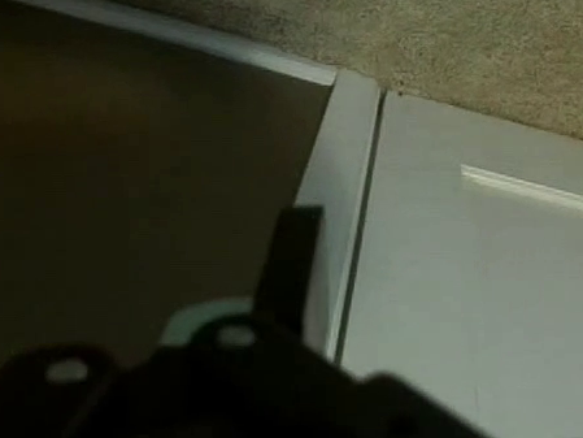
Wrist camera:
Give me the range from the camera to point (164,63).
Estimated at 120 cm.

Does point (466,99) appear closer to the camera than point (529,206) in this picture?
Nope.

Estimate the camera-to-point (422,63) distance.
I'd say 129 cm.

